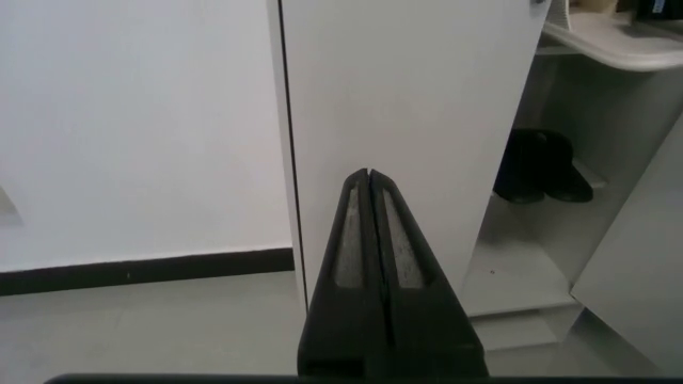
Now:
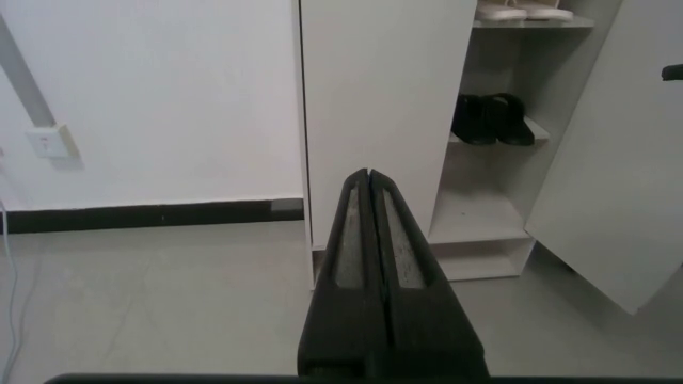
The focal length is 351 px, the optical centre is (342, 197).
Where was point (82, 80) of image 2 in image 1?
[9, 121]
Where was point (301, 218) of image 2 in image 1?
[295, 269]
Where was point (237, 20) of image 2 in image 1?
[205, 43]
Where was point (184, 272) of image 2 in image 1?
[152, 348]
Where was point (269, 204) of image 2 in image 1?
[256, 255]
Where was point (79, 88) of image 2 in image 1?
[6, 131]
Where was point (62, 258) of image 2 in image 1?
[2, 332]
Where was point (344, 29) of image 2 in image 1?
[346, 71]
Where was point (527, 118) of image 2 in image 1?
[576, 162]
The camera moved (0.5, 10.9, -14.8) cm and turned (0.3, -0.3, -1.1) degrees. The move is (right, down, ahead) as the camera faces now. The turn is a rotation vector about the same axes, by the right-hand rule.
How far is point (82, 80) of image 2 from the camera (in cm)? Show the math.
In image 1: (9, 121)
Lens distortion: small
Without the rotation = (9, 121) rotated by (-0.3, 0.3, 1.1) degrees = (14, 117)
Parallax in x = 14 - 82 = -68 px
Pixels from centre = 14 - 342 = -328 px
Depth = (focal length * move right - pixels from centre * move ahead) / parallax = (351 * 0.5 - (-328) * (-14.8)) / (-68) = (175.5 - 4854.4) / (-68) = -4678.9 / (-68) = 68.8 cm
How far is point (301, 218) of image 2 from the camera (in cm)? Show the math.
In image 1: (295, 269)
Lens distortion: small
Without the rotation = (295, 269) rotated by (-0.3, 0.3, 1.1) degrees = (295, 270)
Parallax in y = 270 - 218 = 52 px
Pixels from centre = 270 - 197 = 73 px
Depth = (focal length * move down - pixels from centre * move ahead) / parallax = (351 * 10.9 - 73 * (-14.8)) / 52 = (3825.9 - (-1080.4)) / 52 = 4906.3 / 52 = 94.4 cm
